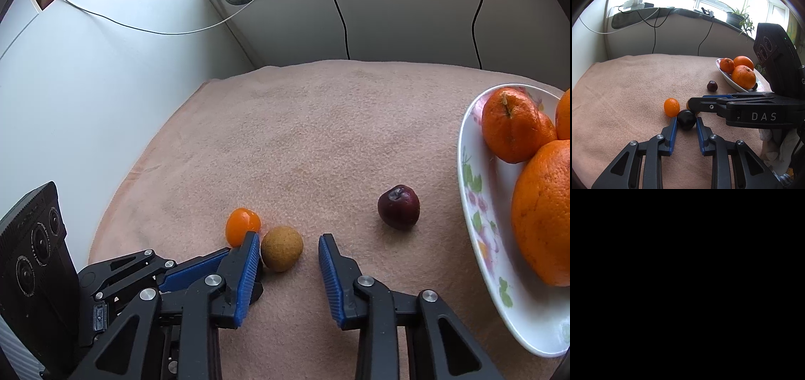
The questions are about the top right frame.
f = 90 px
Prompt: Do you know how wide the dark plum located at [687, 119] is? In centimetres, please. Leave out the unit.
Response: 2.7

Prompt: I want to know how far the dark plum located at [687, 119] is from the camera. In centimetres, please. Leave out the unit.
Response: 11.3

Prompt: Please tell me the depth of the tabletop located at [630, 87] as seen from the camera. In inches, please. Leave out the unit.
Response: 6.1

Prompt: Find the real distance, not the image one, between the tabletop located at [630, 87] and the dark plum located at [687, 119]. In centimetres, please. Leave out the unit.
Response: 13.1

